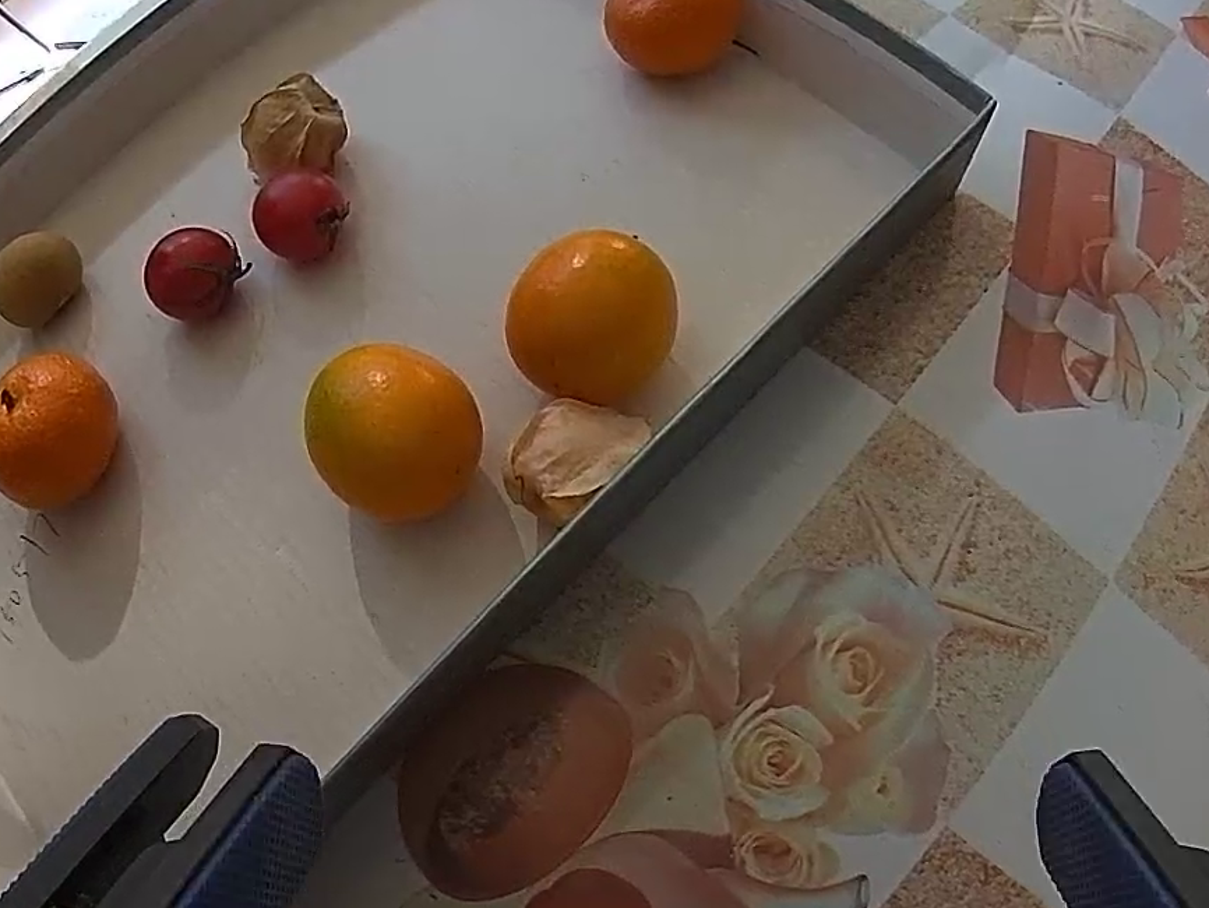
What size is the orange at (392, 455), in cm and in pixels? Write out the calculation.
Actual size ≈ 3.4 cm
Edges: (392, 344), (392, 520)
Apparent size = 520 - 344 = 176 px
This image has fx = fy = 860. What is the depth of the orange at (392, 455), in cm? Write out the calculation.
Distance from the camera = focal length · actual size / apparent size = 860 · 3.4 / 176 = 16.6 cm
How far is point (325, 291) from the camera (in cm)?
19.4
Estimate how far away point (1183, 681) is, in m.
0.168
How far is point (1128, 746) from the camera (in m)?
0.164
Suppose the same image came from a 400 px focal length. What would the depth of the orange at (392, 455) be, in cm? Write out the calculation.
Distance from the camera = focal length · actual size / apparent size = 400 · 3.4 / 176 = 7.7 cm
